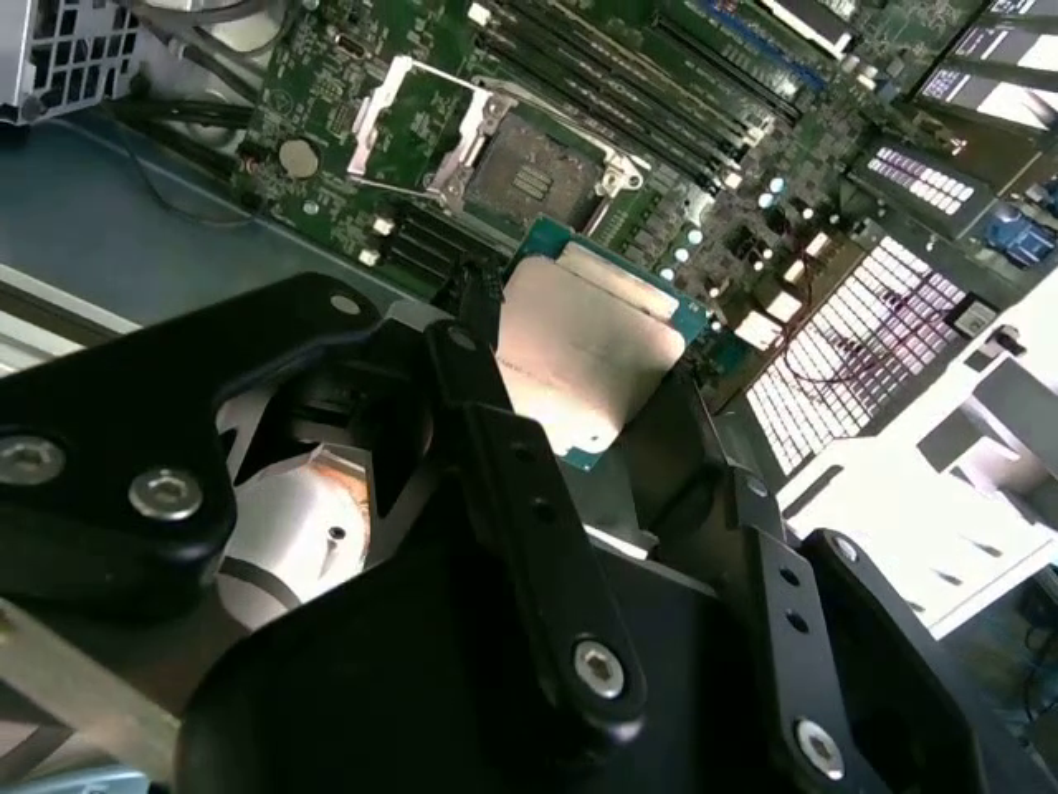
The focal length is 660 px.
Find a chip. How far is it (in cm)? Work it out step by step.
Position in the image: (587, 354)
Edges: (503, 297), (651, 394)
Size in the image = √((651 - 503)² + (394 - 297)²) = 177 px
Physical size ≈ 4.2 cm
Depth = focal length × physical size / size in the image = 660 × 4.2 / 177 = 15.7 cm
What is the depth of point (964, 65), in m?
0.303
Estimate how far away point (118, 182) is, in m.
0.316
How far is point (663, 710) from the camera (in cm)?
6.9
